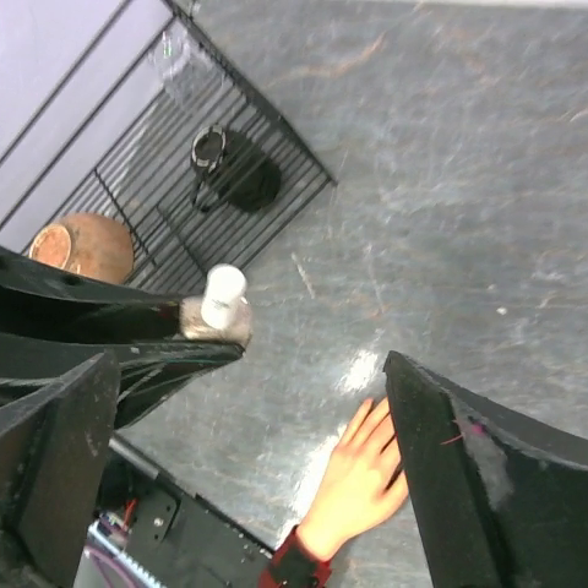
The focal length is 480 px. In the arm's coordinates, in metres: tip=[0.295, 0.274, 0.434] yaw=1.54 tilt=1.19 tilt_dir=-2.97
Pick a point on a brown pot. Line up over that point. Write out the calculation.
Brown pot: pixel (91, 245)
Where the gripper would land: (436, 407)
Offset right in the picture ≈ -0.316 m
Offset up in the picture ≈ 0.175 m
Picture right, in the arm's axes = (cos(yaw), sin(yaw)) = (cos(1.54), sin(1.54)) = (0.031, 1.000)
Picture up, in the arm's axes = (-sin(yaw), cos(yaw)) = (-1.000, 0.031)
Move = offset right × picture right + offset up × picture up = -0.316 × (0.031, 1.000) + 0.175 × (-1.000, 0.031) = (-0.185, -0.311) m
Goal = tip + move = (0.295, 0.274) + (-0.185, -0.311) = (0.110, -0.037) m
Distance to move = √((-0.185)² + (-0.311)²) = 0.362 m
Lined up to begin with (within 0.02 m)? 0.362 ≥ 0.02, so no
